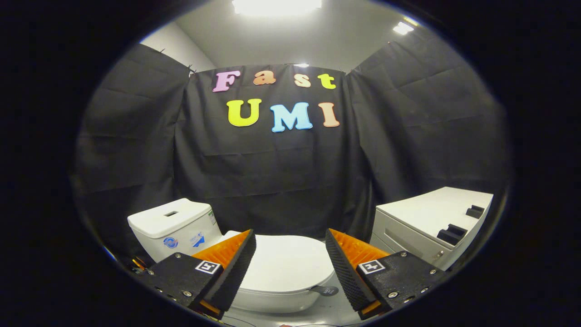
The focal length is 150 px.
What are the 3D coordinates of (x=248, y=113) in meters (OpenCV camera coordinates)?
(-0.423, -0.596, 1.239)

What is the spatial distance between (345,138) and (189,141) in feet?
4.67

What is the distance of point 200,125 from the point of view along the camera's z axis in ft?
3.54

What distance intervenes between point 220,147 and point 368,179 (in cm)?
129.4

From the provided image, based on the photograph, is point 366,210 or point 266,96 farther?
point 266,96

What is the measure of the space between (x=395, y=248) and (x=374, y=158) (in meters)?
0.96

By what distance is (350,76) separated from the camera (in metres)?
1.34

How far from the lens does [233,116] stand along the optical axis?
120.4 cm

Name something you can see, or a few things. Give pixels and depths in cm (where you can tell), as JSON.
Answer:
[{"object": "white cabinet", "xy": [431, 222]}, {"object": "white tank", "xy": [175, 227], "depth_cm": 30.1}]

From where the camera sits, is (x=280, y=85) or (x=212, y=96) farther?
(x=280, y=85)

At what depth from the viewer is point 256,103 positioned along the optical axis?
4.137 ft

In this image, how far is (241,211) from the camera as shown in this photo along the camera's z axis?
1.10 m

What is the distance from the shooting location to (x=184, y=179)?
3.156ft

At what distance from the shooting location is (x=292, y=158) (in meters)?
1.25

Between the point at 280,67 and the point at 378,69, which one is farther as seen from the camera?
the point at 280,67

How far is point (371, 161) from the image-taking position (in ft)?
3.67

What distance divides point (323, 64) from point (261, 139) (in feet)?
5.27

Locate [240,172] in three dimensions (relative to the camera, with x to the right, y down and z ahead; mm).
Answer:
(-436, 30, 1148)
